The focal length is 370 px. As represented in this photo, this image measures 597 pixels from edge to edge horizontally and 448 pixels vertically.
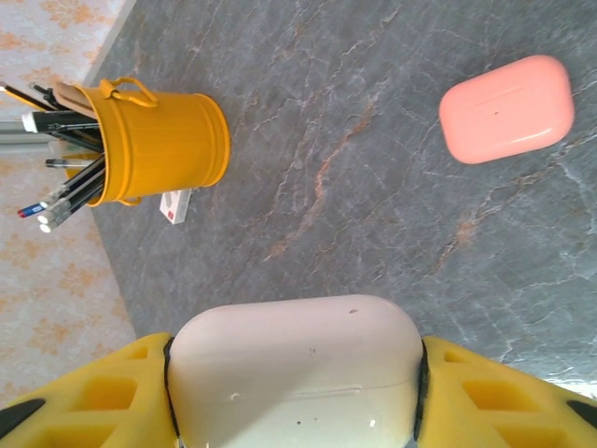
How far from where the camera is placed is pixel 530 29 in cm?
18.4

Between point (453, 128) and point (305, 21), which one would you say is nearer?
point (453, 128)

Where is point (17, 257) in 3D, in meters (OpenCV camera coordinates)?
(-0.449, 0.057, 0.568)

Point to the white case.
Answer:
(294,374)

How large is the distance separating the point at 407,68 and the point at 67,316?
0.631 m

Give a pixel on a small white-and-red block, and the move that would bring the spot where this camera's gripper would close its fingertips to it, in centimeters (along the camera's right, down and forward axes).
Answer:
(174, 206), offset (-14.1, -5.1, 30.7)

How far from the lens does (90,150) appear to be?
319 mm

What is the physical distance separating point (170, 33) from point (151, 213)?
214 mm

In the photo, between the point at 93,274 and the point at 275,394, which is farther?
the point at 93,274

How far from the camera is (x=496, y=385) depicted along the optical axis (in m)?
0.069

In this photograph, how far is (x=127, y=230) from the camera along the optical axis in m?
0.523

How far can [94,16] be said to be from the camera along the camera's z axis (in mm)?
447

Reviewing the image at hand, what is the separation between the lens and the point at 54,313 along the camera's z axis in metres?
0.580

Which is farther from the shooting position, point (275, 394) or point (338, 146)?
point (338, 146)

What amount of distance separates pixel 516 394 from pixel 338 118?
0.227m

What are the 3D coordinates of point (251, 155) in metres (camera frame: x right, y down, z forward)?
(-0.046, -0.059, 0.330)

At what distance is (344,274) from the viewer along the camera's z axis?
0.953ft

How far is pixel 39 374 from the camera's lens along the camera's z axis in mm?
544

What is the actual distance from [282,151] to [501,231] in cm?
17.5
